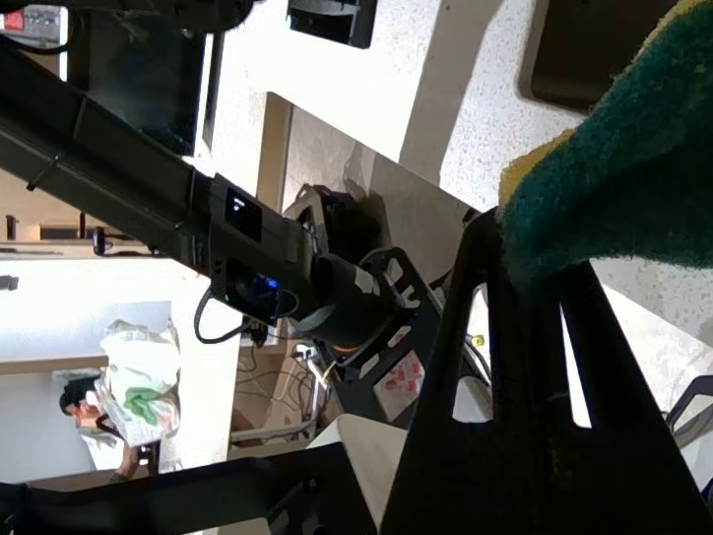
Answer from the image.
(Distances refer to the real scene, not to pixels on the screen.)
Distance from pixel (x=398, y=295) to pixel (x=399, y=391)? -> Straight-line distance, pixel (x=399, y=391) to pixel (x=398, y=295): 4.1 inches.
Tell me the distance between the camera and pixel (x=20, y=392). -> Seen from the camera, pixel (x=20, y=392) lies at a depth of 186.5 inches.
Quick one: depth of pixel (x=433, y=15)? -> The camera is separated from pixel (x=433, y=15) by 22.8 inches.
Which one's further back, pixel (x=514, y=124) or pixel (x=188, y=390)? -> In this photo, of pixel (x=514, y=124) and pixel (x=188, y=390), the more distant one is pixel (x=188, y=390).
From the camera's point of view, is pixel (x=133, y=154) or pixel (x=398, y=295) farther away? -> Between pixel (x=133, y=154) and pixel (x=398, y=295), the one that lies farther from the camera is pixel (x=398, y=295).
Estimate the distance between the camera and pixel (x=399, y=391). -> The depth of pixel (x=399, y=391) is 25.3 inches.
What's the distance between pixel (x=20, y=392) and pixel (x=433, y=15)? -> The straight-line distance between pixel (x=20, y=392) and pixel (x=433, y=15) is 192.6 inches.
